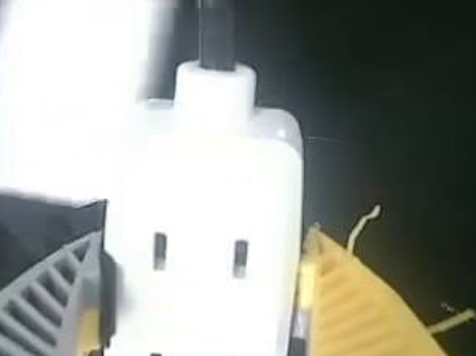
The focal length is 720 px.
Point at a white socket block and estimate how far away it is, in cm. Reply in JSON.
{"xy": [204, 204], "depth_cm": 12.1}
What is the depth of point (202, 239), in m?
0.122
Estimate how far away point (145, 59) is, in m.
0.154
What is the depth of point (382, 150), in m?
0.183
